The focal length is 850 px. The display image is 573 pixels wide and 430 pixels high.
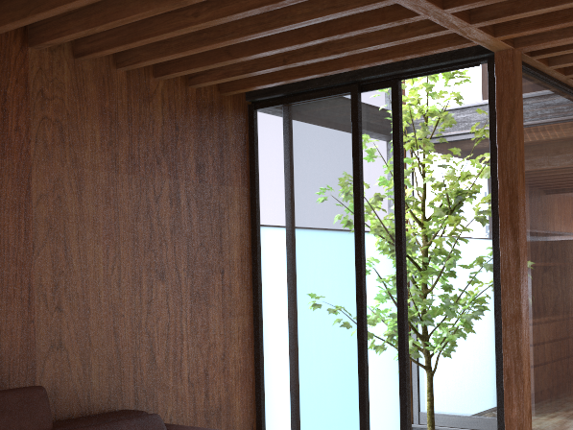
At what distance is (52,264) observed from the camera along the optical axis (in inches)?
155

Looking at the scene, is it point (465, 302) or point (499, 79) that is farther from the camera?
point (465, 302)

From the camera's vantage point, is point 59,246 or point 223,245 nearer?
point 59,246

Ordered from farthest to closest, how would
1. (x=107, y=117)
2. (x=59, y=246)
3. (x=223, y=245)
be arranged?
1. (x=223, y=245)
2. (x=107, y=117)
3. (x=59, y=246)

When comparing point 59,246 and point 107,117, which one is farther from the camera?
point 107,117

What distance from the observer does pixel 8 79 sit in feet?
12.5

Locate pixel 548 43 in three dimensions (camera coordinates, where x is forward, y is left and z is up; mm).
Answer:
(4277, -1254, 818)

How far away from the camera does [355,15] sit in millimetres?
3913

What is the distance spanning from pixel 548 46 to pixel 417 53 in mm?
628

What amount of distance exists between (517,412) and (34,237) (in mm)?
2484

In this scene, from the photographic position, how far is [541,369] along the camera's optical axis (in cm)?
468

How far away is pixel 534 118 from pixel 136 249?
226cm

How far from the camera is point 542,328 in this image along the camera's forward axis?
4.72 metres

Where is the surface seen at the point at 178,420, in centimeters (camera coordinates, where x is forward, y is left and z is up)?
(456, 59, -113)

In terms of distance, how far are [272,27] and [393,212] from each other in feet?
4.58

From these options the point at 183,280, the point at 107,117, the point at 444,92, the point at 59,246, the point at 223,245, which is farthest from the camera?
the point at 444,92

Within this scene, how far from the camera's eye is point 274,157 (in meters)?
5.17

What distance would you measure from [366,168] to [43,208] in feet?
6.09

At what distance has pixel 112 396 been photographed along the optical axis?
4180mm

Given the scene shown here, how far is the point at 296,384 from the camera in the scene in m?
5.01

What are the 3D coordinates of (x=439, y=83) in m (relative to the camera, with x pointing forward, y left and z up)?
(6.87, -1.19, 1.03)

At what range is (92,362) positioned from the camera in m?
4.09

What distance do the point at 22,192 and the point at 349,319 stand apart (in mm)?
1979
